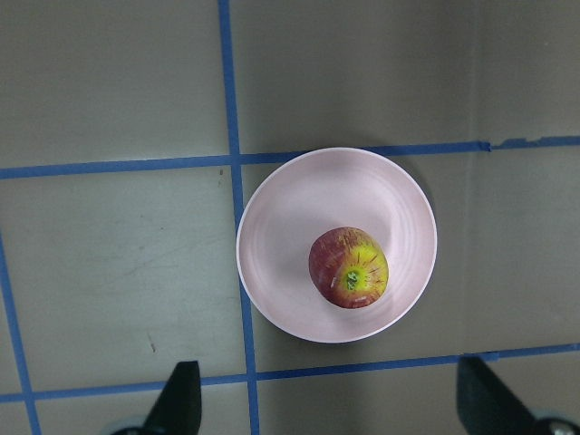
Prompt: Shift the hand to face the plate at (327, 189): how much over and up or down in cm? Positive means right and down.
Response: [+2.1, -6.0]

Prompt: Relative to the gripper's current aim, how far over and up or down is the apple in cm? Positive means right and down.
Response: [+3.3, -0.1]

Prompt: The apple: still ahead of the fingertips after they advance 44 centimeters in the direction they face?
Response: No

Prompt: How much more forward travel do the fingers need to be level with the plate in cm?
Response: 24.6

